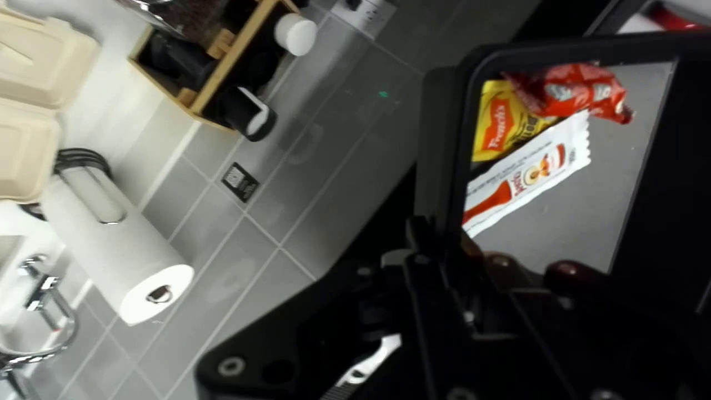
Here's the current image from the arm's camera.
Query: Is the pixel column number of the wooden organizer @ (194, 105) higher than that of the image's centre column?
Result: No
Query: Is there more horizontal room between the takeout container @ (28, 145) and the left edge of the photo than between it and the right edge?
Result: No
